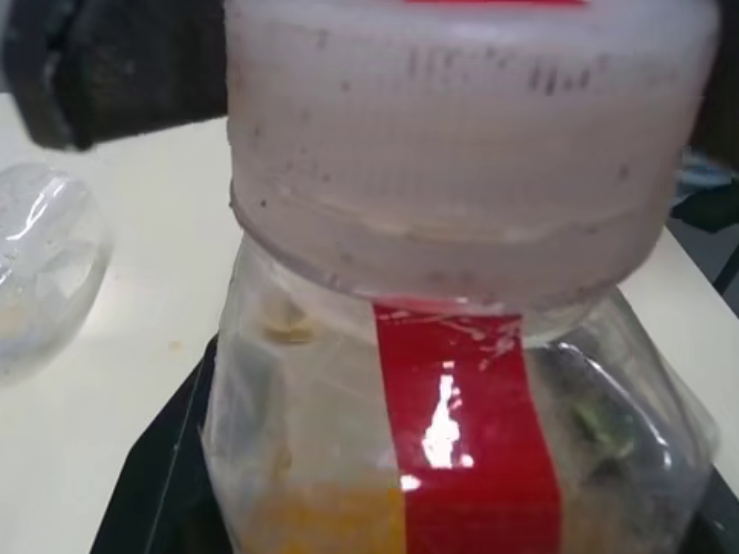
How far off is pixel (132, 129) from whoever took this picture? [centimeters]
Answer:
approximately 6.1 cm
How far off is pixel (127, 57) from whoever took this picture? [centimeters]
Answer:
approximately 5.9 cm
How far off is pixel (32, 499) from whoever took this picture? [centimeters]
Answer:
approximately 21.9 cm
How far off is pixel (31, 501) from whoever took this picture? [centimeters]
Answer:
approximately 21.9 cm
